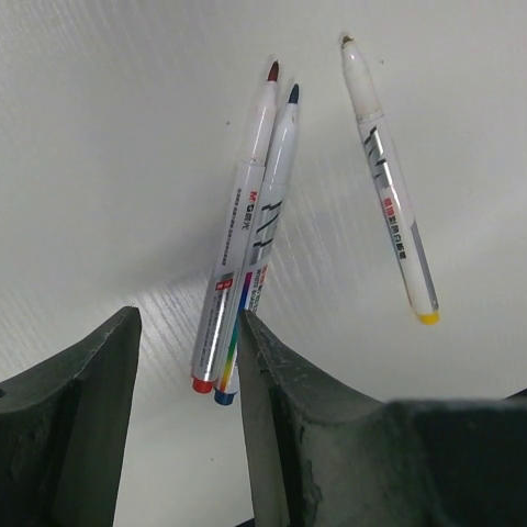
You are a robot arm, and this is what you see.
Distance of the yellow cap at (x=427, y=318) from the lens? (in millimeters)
~200 millimeters

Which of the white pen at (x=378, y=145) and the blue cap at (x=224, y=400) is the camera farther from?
the blue cap

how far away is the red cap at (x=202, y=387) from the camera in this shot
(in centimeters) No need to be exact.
~19 centimeters

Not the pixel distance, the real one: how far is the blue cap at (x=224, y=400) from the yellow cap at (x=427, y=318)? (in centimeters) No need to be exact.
~10 centimeters

